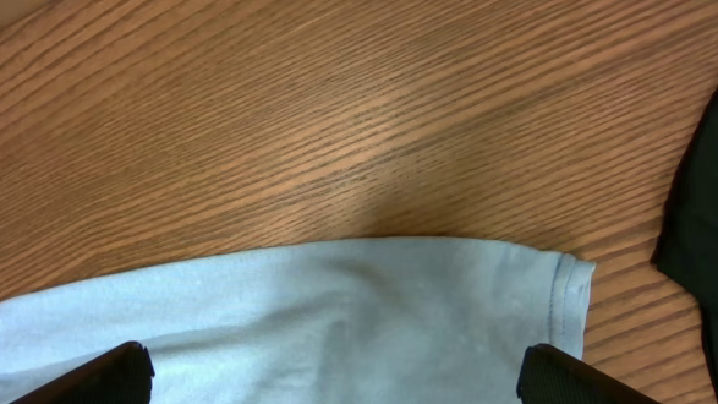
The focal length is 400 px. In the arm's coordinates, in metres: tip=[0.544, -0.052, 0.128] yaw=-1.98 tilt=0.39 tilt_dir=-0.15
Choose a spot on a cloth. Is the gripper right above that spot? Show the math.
Cloth: pixel (694, 245)
Where the gripper would land: (359, 268)
Offset right in the image ≈ 0.164 m
Offset up in the image ≈ 0.018 m
Image right, in the arm's axes = (cos(yaw), sin(yaw)) = (cos(-1.98), sin(-1.98)) = (-0.398, -0.917)
Image up, in the arm's axes = (-sin(yaw), cos(yaw)) = (0.917, -0.398)
Move = offset right × image right + offset up × image up = 0.164 × (-0.398, -0.917) + 0.018 × (0.917, -0.398) = (-0.049, -0.158) m
Goal = tip + move = (0.544, -0.052) + (-0.049, -0.158) = (0.495, -0.210) m
Length of the move = √((-0.049)² + (-0.158)²) = 0.165 m
Lined up (within 0.02 m)? 0.165 ≥ 0.02, so no
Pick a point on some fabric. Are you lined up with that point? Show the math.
Fabric: pixel (345, 338)
Where the gripper would land: (359, 268)
Offset right in the image ≈ -0.008 m
Offset up in the image ≈ -0.040 m
Image right, in the arm's axes = (cos(yaw), sin(yaw)) = (cos(-1.98), sin(-1.98)) = (-0.398, -0.917)
Image up, in the arm's axes = (-sin(yaw), cos(yaw)) = (0.917, -0.398)
Move = offset right × image right + offset up × image up = -0.008 × (-0.398, -0.917) + (-0.040) × (0.917, -0.398) = (-0.033, 0.023) m
Goal = tip + move = (0.544, -0.052) + (-0.033, 0.023) = (0.511, -0.029) m
Length of the move = √((-0.033)² + 0.023²) = 0.040 m
Lined up (within 0.02 m)? 0.040 ≥ 0.02, so no
